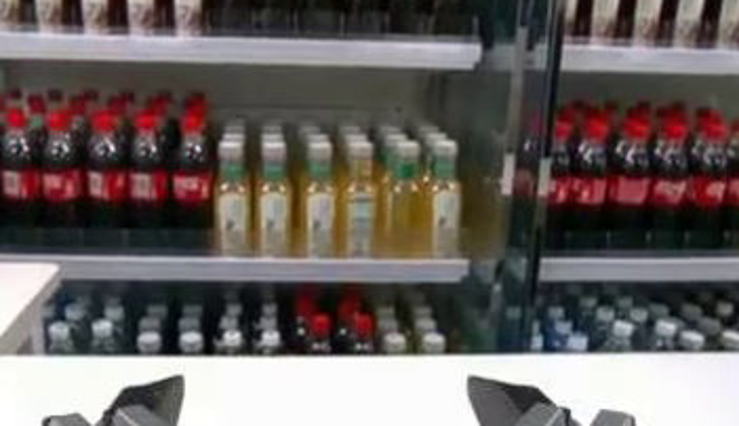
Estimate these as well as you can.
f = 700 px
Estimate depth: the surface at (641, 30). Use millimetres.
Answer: 1226 millimetres
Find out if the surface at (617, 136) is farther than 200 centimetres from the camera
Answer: Nope
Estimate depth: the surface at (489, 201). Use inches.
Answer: 45 inches
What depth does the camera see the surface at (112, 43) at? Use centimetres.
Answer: 101 centimetres
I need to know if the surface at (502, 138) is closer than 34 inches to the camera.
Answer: Nope
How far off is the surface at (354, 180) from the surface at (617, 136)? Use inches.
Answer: 18 inches
